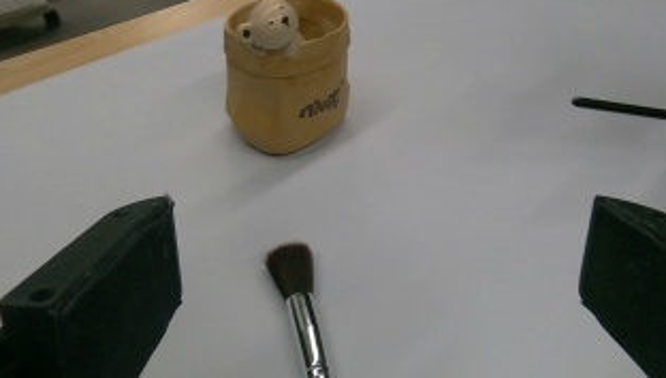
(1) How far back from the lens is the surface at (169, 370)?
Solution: 21.0 cm
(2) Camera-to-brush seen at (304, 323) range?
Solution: 21.7 cm
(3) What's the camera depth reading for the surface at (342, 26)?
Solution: 27.9 cm
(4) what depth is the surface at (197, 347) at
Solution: 21.8 cm
